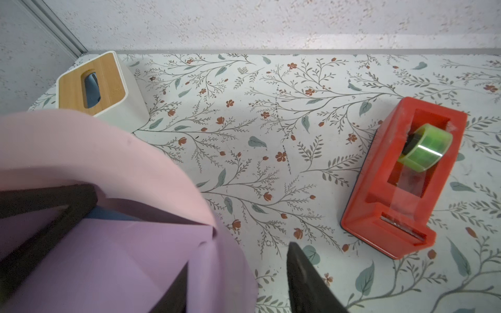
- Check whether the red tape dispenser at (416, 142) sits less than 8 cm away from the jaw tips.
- No.
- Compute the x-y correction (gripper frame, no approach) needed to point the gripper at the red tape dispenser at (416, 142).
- Right: 16.2 cm and up: 2.0 cm.
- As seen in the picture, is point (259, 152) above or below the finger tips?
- Above.
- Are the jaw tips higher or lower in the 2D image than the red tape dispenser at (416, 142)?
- Lower.
